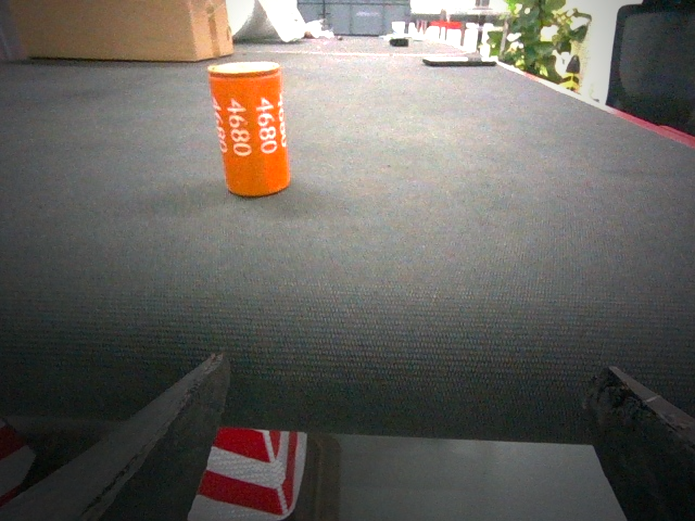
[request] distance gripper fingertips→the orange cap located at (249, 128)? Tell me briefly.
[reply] approx 0.230 meters
